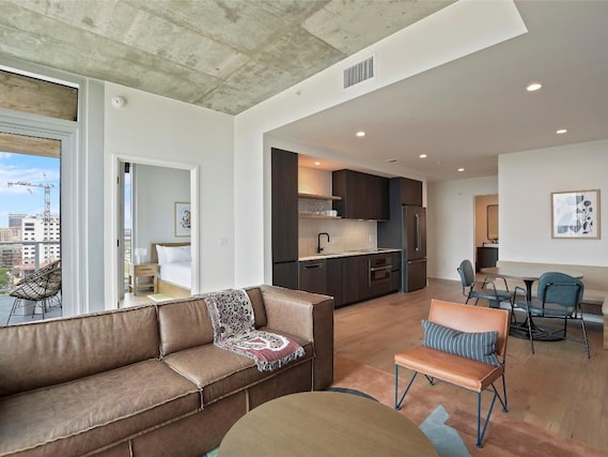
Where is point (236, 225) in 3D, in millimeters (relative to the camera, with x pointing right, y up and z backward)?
(-1018, 48, -4731)

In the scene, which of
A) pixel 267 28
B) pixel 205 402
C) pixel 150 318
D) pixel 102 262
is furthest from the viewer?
pixel 102 262

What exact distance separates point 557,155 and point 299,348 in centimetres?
534

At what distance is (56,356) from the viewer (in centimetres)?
182

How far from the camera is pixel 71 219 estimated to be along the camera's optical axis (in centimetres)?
348

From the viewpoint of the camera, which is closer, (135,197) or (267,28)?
(267,28)

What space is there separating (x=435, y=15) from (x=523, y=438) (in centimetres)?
308

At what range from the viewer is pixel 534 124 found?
3959 mm

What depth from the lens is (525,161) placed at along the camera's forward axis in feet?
17.7

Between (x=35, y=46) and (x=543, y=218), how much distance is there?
703 cm

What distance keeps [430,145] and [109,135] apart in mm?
4403

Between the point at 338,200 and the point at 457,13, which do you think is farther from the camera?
the point at 338,200

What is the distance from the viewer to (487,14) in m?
2.24

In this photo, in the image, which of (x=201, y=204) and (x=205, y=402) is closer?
(x=205, y=402)

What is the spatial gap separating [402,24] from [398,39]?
4.7 inches

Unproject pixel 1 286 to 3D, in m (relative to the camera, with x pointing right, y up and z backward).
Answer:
(-3.15, -0.60, -3.22)

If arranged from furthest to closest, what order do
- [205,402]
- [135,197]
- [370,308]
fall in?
[135,197], [370,308], [205,402]

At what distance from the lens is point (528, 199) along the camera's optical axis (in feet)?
17.6

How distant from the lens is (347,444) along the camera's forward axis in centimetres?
131

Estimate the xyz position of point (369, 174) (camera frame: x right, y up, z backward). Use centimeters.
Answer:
(136, 111, -655)

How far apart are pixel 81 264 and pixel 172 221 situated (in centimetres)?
361

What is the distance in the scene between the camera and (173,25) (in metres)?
2.65

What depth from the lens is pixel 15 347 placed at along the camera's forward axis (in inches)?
68.0
